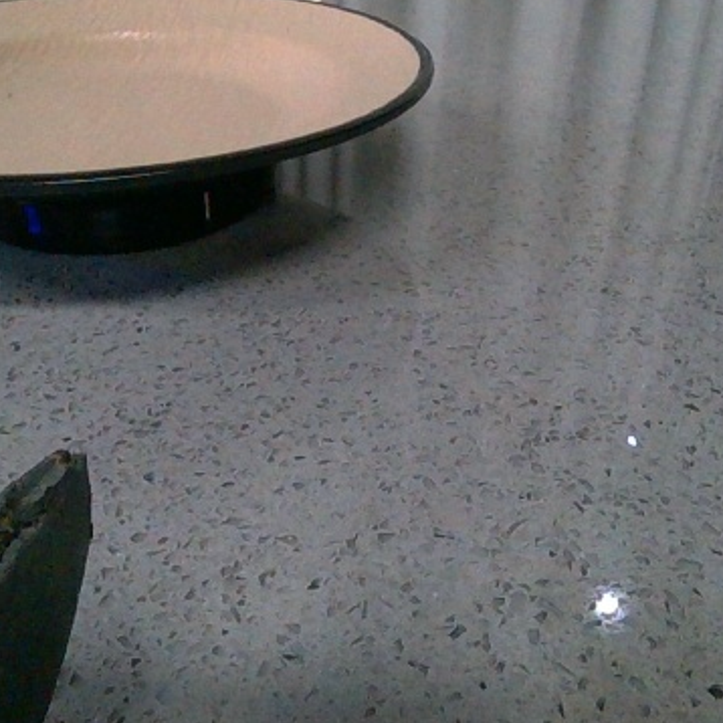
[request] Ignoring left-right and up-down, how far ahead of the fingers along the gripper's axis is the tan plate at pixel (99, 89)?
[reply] 26.1 cm
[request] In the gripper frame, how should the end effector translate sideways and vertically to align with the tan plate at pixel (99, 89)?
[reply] left: 10.9 cm and down: 2.4 cm
